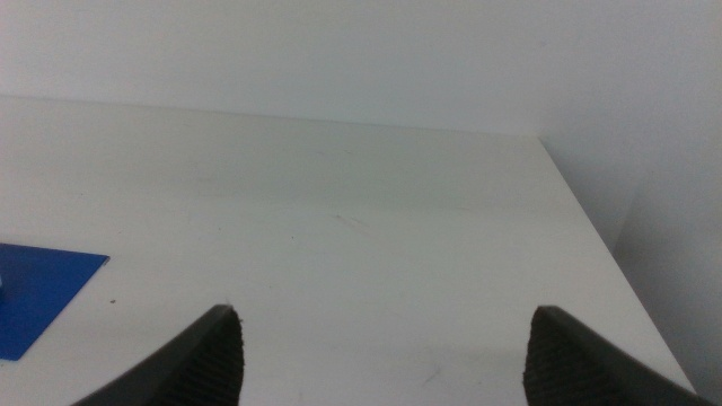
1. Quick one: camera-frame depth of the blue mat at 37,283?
357 mm.
